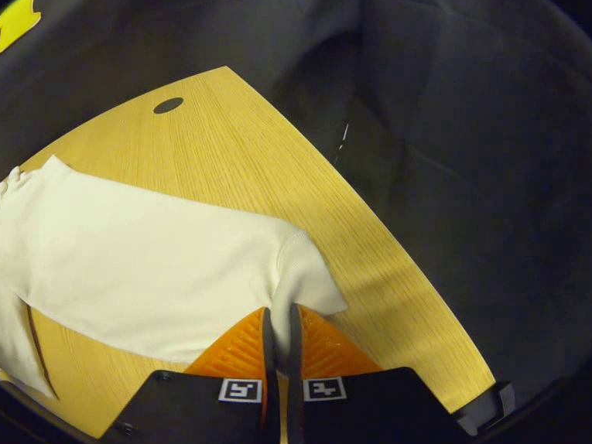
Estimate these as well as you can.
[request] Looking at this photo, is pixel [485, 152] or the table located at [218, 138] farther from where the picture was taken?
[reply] Pixel [485, 152]
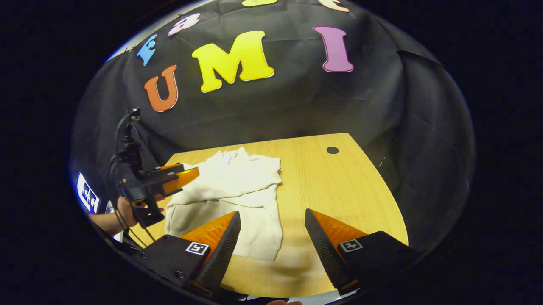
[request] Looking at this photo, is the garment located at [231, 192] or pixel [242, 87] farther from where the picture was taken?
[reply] Pixel [242, 87]
